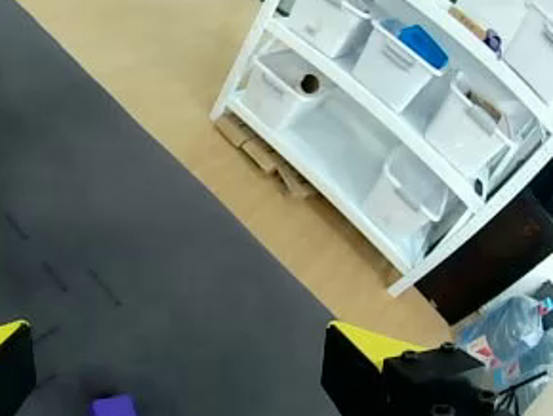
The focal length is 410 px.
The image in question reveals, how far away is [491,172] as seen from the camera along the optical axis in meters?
1.50

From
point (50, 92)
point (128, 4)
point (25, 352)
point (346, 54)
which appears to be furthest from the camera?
point (128, 4)

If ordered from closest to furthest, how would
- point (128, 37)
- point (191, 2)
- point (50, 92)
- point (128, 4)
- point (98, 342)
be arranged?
point (98, 342) < point (50, 92) < point (128, 37) < point (128, 4) < point (191, 2)

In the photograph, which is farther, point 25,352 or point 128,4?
point 128,4

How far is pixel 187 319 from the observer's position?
0.37 m

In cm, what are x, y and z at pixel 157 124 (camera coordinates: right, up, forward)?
(-48.0, 33.9, 156.8)

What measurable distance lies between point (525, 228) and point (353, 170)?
2.549 ft

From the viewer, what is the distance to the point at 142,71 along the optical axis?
5.679ft

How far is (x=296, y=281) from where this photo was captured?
0.46 meters

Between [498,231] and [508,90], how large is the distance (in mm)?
573

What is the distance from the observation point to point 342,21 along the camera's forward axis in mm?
1288

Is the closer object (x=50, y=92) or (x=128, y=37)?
(x=50, y=92)

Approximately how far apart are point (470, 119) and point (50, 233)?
1.26 m

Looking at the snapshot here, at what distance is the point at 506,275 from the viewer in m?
1.45

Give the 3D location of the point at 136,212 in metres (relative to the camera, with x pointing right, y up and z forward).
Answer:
(-0.148, -0.006, 0.410)

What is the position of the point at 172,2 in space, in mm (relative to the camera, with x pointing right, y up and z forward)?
(-627, 1333, 2311)

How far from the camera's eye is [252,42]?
150.4cm

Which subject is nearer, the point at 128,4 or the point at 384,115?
the point at 384,115

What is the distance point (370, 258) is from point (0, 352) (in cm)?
170.2

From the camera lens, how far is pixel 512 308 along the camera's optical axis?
1.45m

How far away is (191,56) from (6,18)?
157.7 centimetres

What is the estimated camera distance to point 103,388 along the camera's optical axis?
28.7 cm

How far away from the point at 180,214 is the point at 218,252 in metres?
0.06
